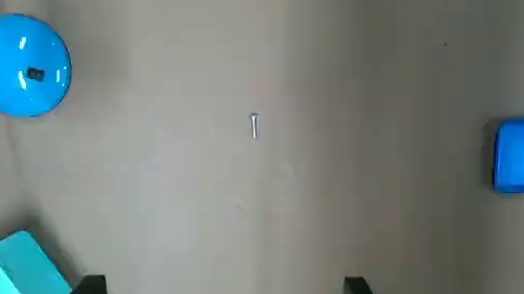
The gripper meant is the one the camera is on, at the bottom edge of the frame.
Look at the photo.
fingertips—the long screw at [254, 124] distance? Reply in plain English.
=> Straight-line range from the fingertips to the long screw at [254, 124]: 0.436 m.
